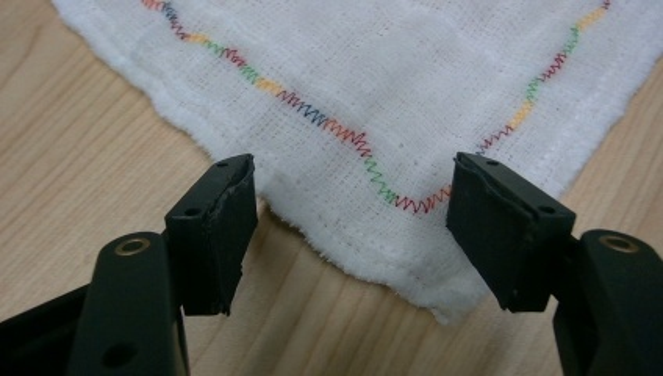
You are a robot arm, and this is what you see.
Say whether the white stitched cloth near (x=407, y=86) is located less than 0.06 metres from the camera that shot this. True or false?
False

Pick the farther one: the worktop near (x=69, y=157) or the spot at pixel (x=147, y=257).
The worktop near (x=69, y=157)

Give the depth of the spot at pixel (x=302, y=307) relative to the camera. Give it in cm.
Approximately 10.0 centimetres

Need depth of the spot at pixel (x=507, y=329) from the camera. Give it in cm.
Approximately 9.8 centimetres

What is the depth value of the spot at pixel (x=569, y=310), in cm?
Approximately 6.5 centimetres

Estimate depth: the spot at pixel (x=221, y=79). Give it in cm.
Approximately 12.5 centimetres

